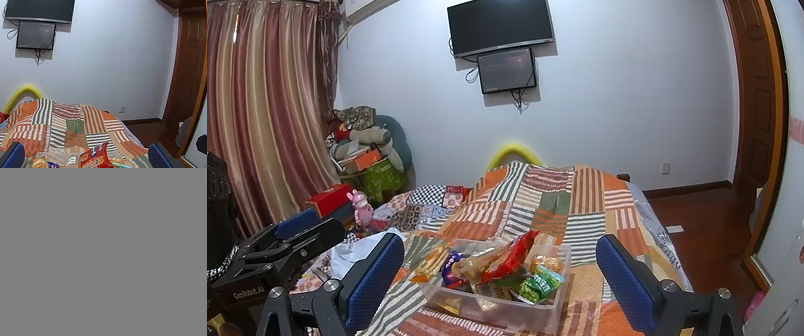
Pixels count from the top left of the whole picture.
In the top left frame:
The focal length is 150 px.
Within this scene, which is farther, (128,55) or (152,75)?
(152,75)

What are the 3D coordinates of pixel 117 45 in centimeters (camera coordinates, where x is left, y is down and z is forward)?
(-18.0, -49.8, 187.3)

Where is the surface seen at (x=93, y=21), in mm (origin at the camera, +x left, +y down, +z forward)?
(106, -750, 1674)

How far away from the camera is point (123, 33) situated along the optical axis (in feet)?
6.156

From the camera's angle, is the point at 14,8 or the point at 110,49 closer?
the point at 14,8

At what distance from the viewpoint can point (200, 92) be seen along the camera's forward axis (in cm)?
121.1

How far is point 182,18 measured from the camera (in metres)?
2.094

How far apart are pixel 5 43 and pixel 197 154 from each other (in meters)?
2.282

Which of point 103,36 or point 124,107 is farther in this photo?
point 124,107

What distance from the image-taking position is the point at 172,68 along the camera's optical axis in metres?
2.332

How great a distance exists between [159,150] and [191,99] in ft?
7.263

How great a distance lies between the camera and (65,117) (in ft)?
2.705

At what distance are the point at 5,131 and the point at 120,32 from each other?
66.61 inches

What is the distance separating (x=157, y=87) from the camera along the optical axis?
92.21 inches

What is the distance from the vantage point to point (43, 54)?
59.78 inches

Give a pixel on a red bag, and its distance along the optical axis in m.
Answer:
[94,161], 0.335 m

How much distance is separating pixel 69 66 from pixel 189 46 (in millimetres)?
1797

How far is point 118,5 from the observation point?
1.760m
